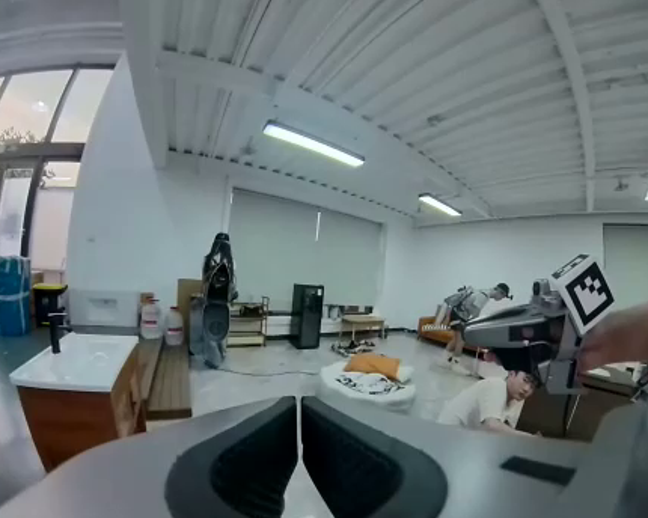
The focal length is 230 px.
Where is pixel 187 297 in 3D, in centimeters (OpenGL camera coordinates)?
(-194.7, -52.1, -288.1)

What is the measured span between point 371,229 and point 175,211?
3.92 m

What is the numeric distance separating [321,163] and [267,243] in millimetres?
1562

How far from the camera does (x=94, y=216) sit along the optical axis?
7.395 ft

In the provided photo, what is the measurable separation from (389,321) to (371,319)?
121.8 cm

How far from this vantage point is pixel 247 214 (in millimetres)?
3638

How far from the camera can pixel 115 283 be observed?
2.38 meters

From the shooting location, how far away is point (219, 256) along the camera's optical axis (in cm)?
237.1

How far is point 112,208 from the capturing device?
2.41m

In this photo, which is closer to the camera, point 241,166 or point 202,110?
point 202,110

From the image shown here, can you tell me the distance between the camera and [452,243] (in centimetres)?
487.7

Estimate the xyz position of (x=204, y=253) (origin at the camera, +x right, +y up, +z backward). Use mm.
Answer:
(-1783, 110, -3138)

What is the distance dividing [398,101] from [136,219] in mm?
3505

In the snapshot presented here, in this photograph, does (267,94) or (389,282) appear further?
(389,282)

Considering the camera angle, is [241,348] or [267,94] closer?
[267,94]

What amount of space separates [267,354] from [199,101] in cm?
323.9

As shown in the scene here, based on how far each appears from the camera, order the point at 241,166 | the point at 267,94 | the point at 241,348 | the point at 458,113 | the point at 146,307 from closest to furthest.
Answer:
the point at 267,94, the point at 458,113, the point at 146,307, the point at 241,348, the point at 241,166

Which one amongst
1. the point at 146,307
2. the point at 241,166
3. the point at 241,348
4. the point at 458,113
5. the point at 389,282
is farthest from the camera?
the point at 389,282

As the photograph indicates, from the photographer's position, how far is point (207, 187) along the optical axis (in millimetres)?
3208

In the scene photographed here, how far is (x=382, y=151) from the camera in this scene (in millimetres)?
2882

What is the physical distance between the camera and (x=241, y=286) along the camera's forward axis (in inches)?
138.18

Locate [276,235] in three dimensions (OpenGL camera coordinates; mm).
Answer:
(-816, 415, -3899)

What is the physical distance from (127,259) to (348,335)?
4.03 metres
